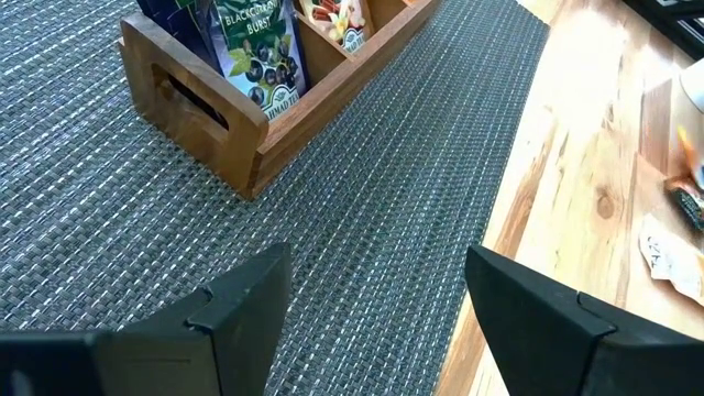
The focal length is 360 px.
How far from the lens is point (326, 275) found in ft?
0.626

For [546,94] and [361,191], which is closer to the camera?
[361,191]

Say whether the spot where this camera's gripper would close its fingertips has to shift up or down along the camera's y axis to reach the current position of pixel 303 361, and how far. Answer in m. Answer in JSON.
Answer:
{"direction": "down", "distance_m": 0.057}

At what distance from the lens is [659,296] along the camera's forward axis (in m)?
0.280

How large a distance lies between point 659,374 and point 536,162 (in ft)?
0.896

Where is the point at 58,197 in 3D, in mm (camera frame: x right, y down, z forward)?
(-135, -2, 161)

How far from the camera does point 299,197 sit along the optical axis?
204mm

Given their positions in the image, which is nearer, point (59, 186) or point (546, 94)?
point (59, 186)

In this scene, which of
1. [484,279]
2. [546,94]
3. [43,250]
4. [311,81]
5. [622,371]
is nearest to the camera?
[622,371]

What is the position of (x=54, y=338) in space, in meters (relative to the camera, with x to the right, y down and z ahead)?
(-0.029, 0.013, 0.034)

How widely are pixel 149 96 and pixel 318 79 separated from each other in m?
0.089

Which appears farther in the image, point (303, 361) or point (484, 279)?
point (303, 361)

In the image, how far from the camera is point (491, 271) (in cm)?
9.1

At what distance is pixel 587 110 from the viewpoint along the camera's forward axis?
14.02 inches

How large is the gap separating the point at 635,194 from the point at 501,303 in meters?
0.328

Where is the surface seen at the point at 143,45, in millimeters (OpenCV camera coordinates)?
(-89, -66, 149)

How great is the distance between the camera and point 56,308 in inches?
5.68

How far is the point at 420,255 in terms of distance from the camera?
217mm

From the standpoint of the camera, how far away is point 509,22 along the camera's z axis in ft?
1.219

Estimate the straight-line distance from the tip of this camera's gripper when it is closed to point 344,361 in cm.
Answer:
9.1

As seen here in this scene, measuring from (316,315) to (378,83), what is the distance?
173 mm

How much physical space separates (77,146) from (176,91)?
0.189 ft

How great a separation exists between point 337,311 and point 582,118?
31.5cm

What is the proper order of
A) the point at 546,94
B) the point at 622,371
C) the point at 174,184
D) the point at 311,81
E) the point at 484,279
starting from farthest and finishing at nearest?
the point at 546,94
the point at 311,81
the point at 174,184
the point at 484,279
the point at 622,371

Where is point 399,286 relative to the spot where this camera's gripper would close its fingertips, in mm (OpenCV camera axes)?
(16, 30, 94)

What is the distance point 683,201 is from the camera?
34.1 centimetres

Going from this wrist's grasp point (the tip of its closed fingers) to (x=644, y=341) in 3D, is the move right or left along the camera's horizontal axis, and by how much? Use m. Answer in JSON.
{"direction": "right", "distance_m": 0.034}
